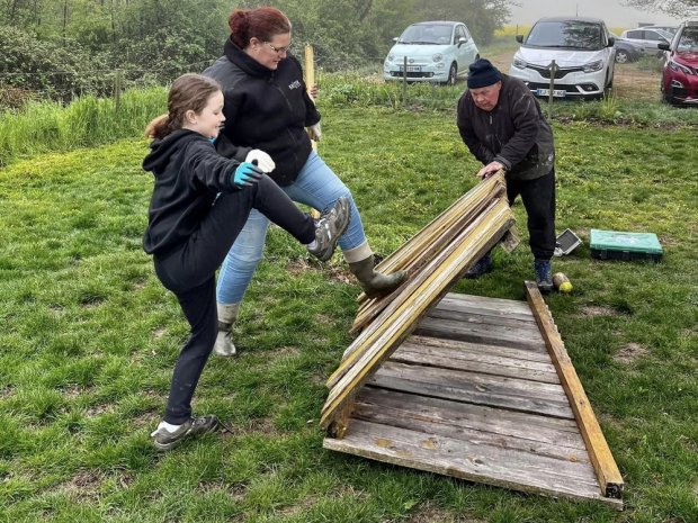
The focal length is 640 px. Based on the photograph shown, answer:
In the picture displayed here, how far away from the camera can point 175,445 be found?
3.13 metres

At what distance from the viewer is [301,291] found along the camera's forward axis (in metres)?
5.02

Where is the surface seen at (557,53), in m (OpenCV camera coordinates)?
(4.25, -4.24, 13.09)

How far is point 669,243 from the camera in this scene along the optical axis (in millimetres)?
6133

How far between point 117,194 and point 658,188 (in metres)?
6.57

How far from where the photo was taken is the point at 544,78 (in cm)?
1280

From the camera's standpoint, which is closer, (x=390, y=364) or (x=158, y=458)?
(x=158, y=458)

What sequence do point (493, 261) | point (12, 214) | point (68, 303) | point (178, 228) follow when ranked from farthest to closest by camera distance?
point (12, 214), point (493, 261), point (68, 303), point (178, 228)

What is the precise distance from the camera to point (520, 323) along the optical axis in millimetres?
4344

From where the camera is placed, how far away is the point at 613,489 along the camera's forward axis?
8.81 ft

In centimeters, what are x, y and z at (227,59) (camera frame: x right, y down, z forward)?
(-64, -107, 341)

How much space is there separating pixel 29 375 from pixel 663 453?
11.3 ft

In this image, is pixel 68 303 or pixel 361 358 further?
pixel 68 303

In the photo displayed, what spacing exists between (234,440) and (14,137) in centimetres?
820

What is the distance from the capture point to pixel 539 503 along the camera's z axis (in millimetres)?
2734

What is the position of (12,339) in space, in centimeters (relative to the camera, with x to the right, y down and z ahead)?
(-219, 51, 419)

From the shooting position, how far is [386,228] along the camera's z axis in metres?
6.47

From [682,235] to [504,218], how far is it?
3993 millimetres

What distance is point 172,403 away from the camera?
3092 mm

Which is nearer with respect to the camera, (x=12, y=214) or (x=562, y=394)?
(x=562, y=394)

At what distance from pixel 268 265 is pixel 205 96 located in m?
2.91

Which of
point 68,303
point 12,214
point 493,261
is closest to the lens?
point 68,303

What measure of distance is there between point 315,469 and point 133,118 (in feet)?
32.2
